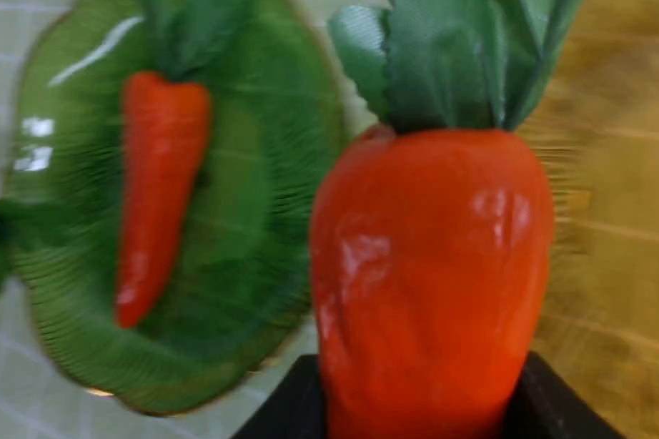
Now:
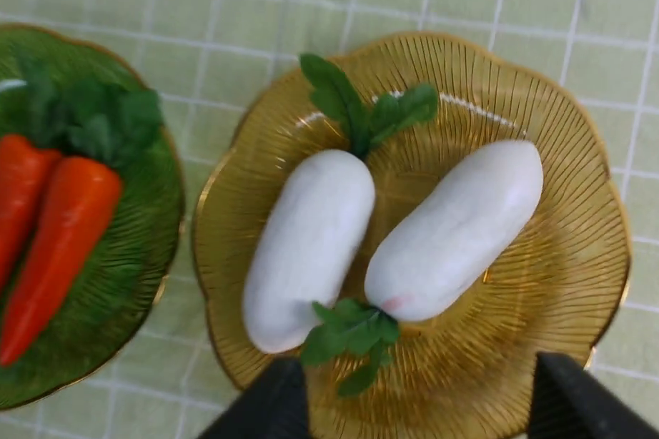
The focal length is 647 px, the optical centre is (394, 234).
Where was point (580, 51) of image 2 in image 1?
out of view
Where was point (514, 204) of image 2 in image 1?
out of view
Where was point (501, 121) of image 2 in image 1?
out of view
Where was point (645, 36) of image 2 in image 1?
out of view
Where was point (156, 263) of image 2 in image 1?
hidden
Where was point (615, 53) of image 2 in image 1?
out of view
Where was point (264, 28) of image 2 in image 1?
out of view
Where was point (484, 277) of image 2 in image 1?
out of view
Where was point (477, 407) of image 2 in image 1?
out of view
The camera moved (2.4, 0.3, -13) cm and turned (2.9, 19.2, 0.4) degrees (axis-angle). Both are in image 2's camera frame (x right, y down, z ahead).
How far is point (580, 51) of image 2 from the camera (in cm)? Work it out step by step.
Same point in image 1: out of view, so can't triangulate
Estimated depth: about 39.4 cm
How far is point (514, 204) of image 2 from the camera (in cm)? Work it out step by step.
Same point in image 1: out of view, so can't triangulate
Estimated depth: about 33.6 cm
